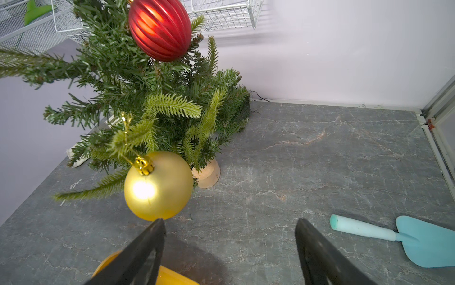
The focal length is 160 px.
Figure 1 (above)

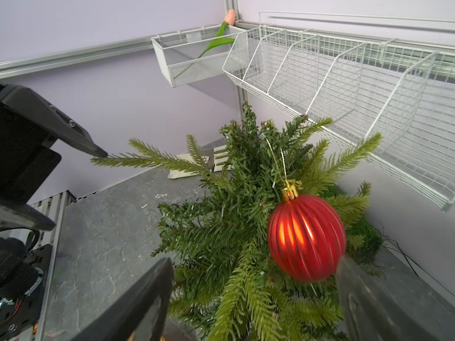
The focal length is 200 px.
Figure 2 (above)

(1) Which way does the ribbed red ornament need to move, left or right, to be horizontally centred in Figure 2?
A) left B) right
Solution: A)
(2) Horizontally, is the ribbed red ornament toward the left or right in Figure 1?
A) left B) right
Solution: A)
